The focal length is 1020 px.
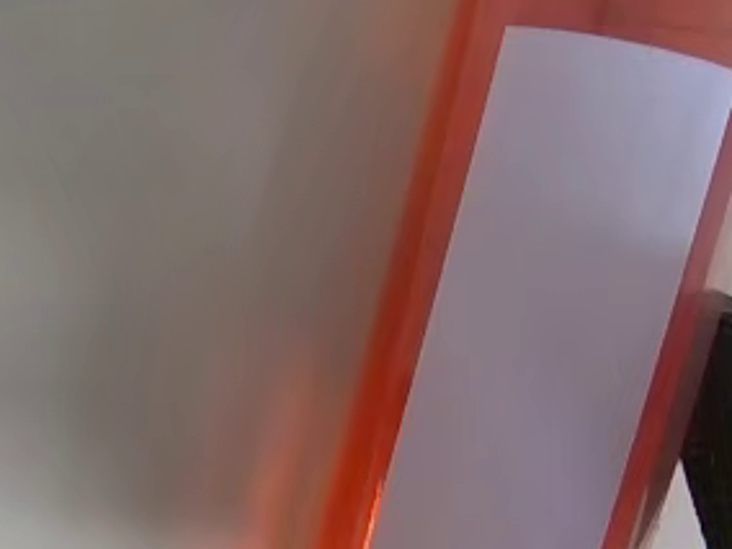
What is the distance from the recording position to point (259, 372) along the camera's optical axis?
0.331ft

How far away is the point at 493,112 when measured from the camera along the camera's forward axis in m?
0.09

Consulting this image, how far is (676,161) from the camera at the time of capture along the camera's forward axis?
8.3cm

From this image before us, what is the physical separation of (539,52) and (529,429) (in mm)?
30

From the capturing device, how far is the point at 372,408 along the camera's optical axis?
0.09 meters

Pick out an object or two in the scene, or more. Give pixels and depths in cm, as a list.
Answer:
- tube (552, 387): 8.4 cm

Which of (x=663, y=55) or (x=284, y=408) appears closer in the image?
(x=663, y=55)

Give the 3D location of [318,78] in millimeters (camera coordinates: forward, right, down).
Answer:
(96, -5, -19)

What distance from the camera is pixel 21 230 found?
0.308ft

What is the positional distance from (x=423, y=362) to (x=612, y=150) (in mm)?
23

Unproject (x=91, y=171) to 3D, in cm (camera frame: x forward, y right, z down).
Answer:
(9.4, -2.6, -1.0)

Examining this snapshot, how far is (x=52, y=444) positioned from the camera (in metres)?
0.10

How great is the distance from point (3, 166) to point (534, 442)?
0.176 feet

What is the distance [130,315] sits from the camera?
97 mm

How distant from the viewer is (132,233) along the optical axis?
0.10 metres
